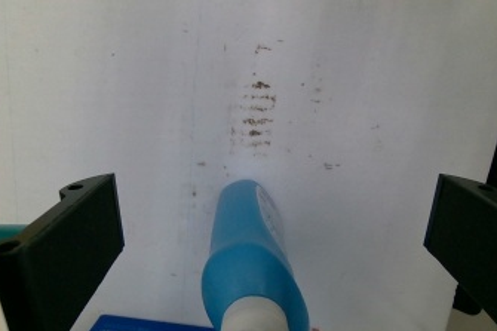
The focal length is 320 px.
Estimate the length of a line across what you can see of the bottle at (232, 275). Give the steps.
Actual size ≈ 4.9 cm
Edges: (201, 285), (287, 260)
Apparent size = √((287 - 201)² + (285 - 260)²) = 90 px
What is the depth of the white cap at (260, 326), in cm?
14.5
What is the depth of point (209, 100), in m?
0.31
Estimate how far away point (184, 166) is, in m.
0.32
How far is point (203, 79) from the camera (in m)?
0.31
